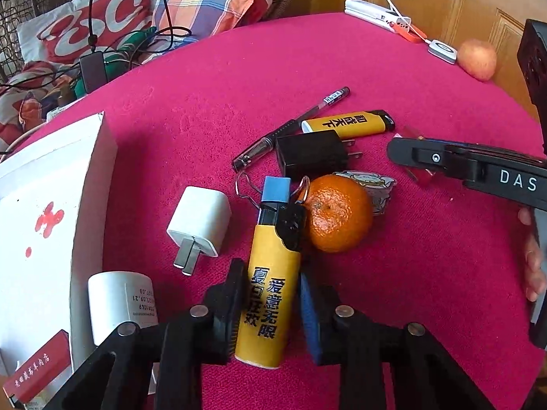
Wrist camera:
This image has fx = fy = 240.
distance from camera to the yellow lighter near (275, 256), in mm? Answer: about 104 mm
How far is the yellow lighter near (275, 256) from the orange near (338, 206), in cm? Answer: about 3.9 cm
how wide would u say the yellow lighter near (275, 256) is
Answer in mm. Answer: about 22 mm
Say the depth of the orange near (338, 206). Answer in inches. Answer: about 4.5 in
